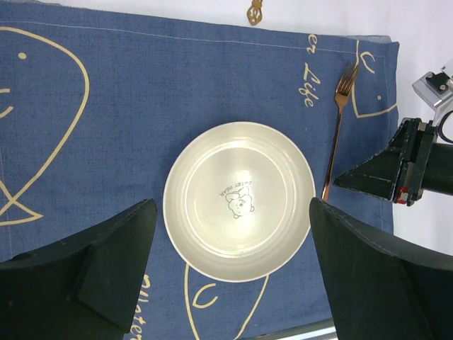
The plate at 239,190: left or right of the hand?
right
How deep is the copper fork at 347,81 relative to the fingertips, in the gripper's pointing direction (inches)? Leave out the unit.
10.8
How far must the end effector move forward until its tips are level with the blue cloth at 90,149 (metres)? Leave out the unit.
0.135
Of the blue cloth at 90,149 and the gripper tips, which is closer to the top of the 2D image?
The blue cloth at 90,149
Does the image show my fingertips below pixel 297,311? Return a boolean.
False
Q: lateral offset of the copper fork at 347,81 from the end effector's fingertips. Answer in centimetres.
16.6 to the right
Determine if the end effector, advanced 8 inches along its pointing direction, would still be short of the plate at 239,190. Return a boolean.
False
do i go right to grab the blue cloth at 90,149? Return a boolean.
False
